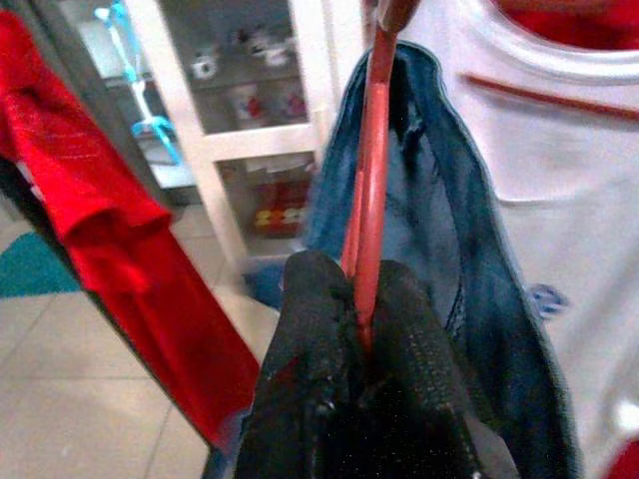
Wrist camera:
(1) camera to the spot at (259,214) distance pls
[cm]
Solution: 100.3 cm.
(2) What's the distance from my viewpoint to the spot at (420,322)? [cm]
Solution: 6.5 cm.
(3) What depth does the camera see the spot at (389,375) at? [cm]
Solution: 6.2 cm.
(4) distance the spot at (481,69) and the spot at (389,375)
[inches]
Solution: 13.2 in.
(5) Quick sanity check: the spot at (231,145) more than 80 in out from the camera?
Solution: No.
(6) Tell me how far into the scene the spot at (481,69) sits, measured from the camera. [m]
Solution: 0.333 m.
